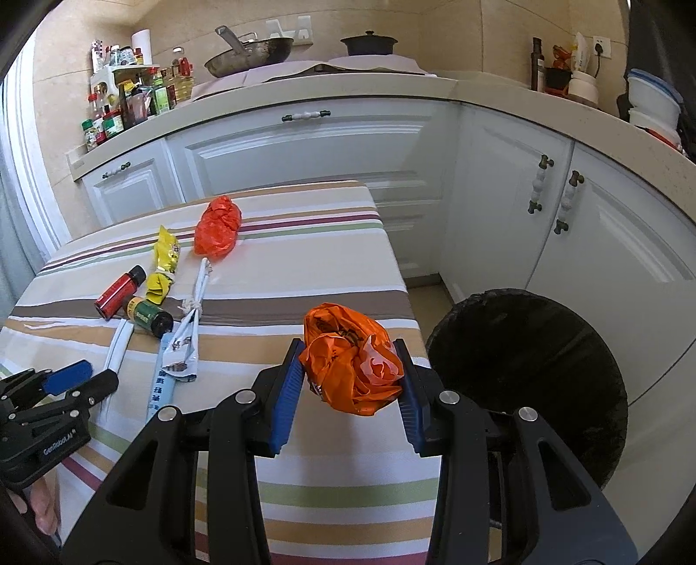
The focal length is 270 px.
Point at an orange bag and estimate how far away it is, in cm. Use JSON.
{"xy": [353, 367], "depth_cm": 9.5}
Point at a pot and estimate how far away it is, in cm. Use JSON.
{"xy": [245, 61], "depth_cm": 56.7}
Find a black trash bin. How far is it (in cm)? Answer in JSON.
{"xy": [506, 348], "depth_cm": 31.5}
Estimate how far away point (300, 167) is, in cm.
66.1
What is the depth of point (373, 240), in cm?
25.9
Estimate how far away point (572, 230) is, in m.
0.33
